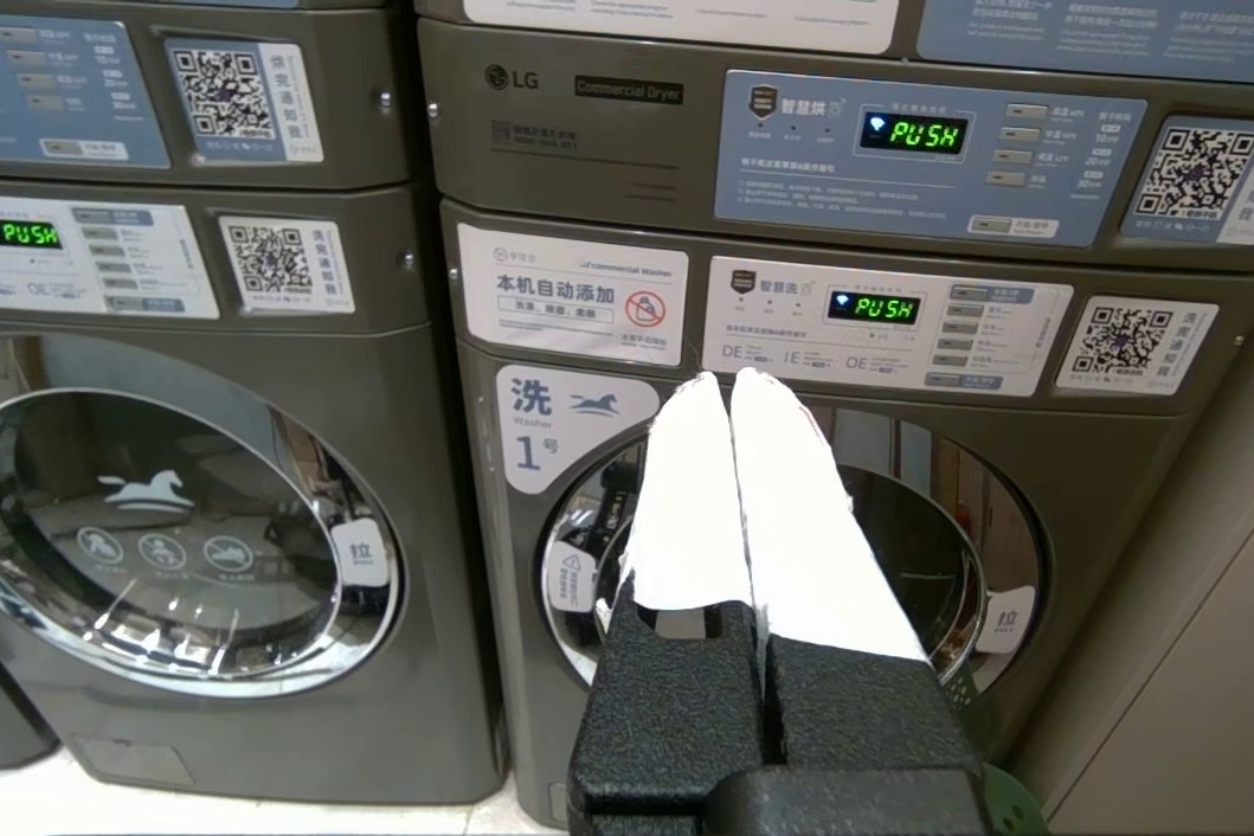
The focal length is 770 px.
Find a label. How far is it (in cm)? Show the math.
Location: (573, 297)
Edges: (463, 283), (683, 310)
Apparent size = √((683 - 463)² + (310 - 283)²) = 222 px
Real size ≈ 18.9 cm
Depth = focal length · real size / apparent size = 770 · 18.9 / 222 = 65.6 cm
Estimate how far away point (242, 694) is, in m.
1.02
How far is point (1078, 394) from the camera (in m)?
0.66
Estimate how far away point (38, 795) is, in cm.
120.7
